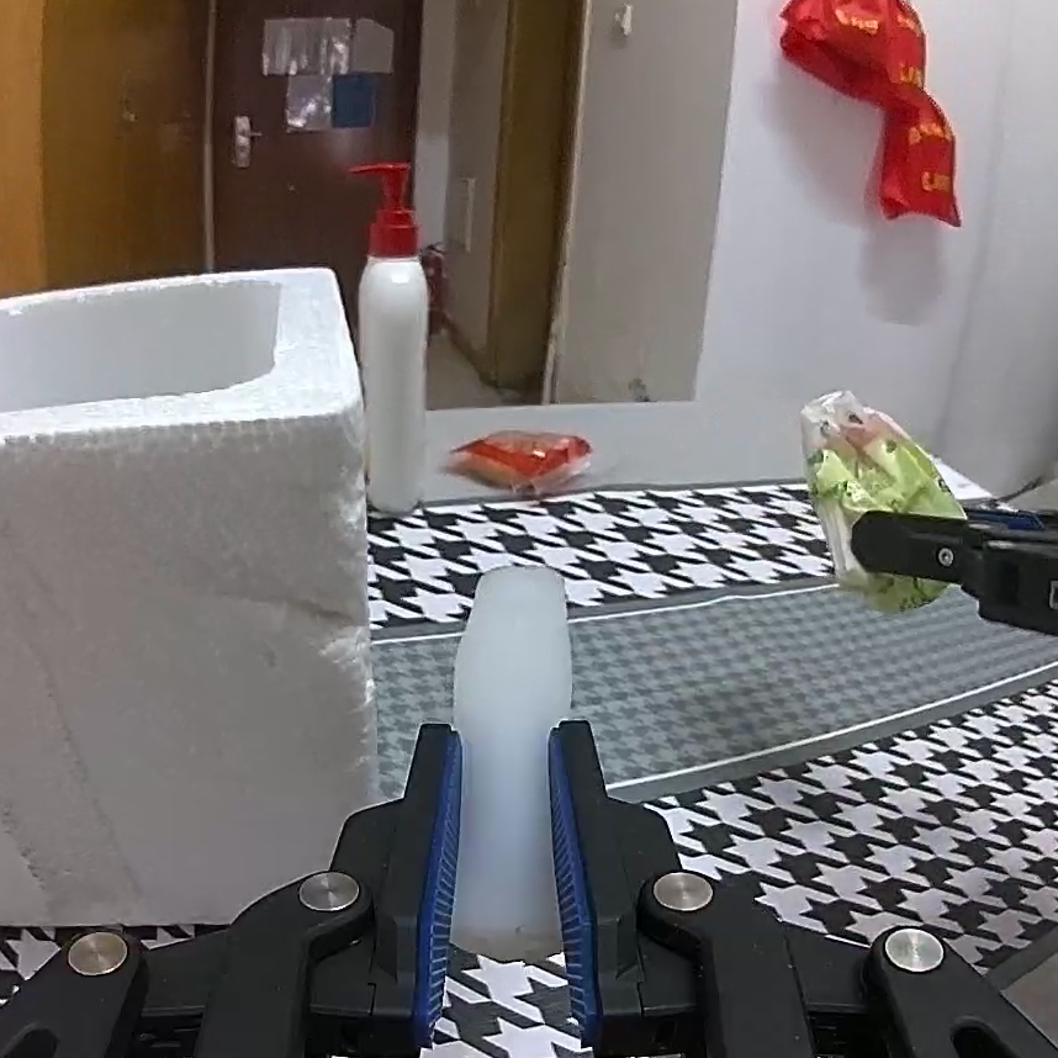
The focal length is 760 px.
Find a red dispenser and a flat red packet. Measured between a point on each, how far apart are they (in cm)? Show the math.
Red dispenser: pixel (395, 363), depth: about 40.3 cm
Flat red packet: pixel (522, 456), depth: about 48.0 cm
Difference across the image: about 8.3 cm
Depth difference = 48.0 - 40.3 = 7.7 cm
Straight-line distance = sqrt(difference across the image^2 + depth difference^2) = sqrt(8.3^2 + 7.7^2) = 11.3 cm
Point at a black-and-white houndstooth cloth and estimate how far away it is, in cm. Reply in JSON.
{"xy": [842, 837], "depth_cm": 24.9}
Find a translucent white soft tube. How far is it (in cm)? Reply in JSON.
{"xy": [512, 750], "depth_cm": 13.0}
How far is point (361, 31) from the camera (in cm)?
305.2
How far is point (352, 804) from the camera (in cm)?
19.1
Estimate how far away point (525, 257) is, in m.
2.742
